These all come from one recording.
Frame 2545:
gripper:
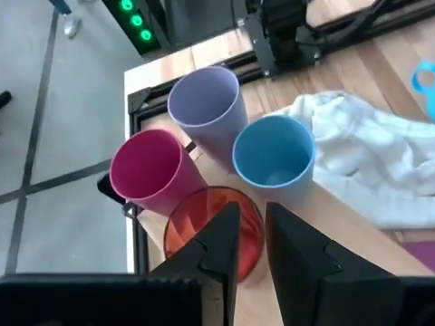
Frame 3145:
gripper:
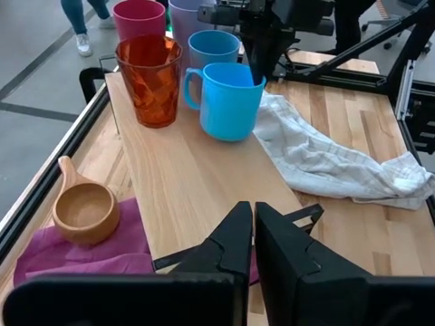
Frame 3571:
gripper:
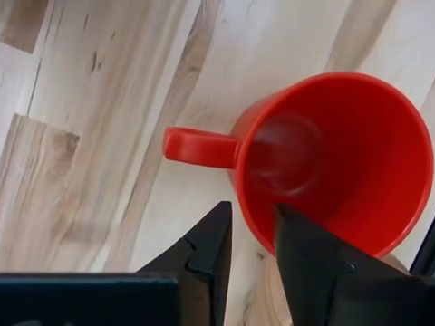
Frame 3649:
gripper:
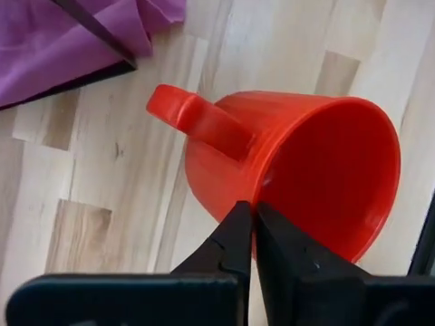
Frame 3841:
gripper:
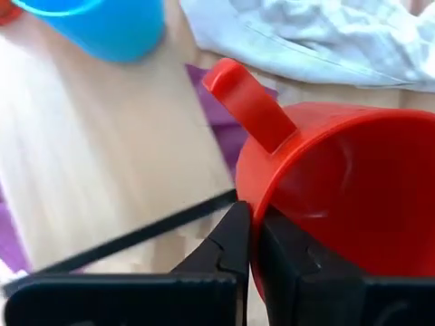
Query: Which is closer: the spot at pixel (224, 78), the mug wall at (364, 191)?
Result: spot at pixel (224, 78)
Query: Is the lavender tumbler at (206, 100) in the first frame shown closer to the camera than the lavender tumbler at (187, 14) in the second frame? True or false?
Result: true
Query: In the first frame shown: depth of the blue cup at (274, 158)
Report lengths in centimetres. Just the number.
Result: 33.8
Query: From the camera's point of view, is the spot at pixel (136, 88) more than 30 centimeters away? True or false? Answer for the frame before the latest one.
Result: false
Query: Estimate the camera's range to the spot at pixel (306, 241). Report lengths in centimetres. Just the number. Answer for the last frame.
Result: 7.2
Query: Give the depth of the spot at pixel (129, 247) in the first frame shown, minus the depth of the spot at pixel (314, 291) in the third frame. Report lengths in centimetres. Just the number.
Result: 49.3
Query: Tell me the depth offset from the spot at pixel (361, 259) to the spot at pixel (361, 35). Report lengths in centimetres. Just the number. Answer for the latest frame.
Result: 20.0
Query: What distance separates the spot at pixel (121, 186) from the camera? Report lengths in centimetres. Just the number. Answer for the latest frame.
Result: 24.5
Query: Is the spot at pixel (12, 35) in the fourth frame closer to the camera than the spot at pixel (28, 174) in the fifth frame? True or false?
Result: true
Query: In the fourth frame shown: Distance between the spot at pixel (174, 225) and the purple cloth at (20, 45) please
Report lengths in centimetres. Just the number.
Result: 17.5
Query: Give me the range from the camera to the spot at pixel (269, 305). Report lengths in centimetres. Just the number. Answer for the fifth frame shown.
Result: 8.2
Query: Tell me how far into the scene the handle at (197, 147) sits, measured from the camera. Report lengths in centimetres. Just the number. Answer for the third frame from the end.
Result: 12.5
